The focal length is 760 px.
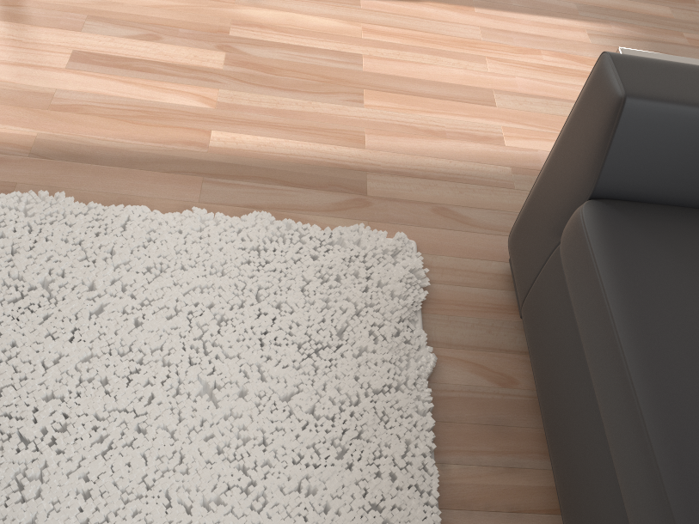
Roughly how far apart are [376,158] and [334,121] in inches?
6.8

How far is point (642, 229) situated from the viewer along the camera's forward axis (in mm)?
1357

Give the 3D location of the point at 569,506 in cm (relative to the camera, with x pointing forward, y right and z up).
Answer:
(141, 39, -43)

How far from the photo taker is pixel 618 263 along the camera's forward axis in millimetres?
1304

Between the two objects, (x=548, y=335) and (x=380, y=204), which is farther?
(x=380, y=204)

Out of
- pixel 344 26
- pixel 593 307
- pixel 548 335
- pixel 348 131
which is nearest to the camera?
pixel 593 307

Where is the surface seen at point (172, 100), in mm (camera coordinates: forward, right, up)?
(2024, -481, 435)

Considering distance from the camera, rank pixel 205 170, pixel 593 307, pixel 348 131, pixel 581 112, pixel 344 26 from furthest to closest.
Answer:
pixel 344 26
pixel 348 131
pixel 205 170
pixel 581 112
pixel 593 307

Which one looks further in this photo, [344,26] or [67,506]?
[344,26]

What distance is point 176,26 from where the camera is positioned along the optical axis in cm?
222

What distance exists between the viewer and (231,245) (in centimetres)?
173

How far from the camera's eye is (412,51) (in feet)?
7.74

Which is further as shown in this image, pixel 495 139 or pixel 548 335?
pixel 495 139

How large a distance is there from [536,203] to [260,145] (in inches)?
29.3

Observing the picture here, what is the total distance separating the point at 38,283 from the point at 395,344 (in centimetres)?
75

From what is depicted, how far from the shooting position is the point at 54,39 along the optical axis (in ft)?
6.85

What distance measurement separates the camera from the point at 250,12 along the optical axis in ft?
7.65

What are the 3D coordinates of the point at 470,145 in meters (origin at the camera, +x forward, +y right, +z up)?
(2.13, 0.35, 0.33)

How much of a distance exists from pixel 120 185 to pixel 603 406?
118 centimetres

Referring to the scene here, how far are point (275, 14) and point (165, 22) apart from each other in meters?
0.35

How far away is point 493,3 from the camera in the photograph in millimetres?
2630

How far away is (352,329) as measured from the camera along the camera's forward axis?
1654 mm

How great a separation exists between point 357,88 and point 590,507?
4.31 ft
